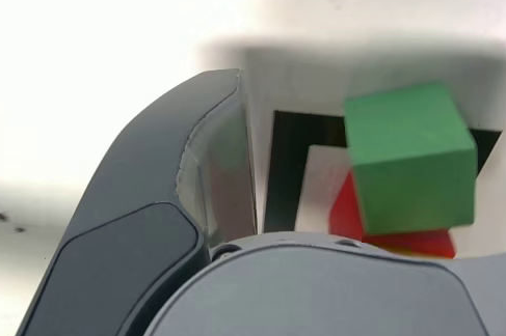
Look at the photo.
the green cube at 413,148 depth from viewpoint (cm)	13.8
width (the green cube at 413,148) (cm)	3.9
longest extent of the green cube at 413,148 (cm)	5.4
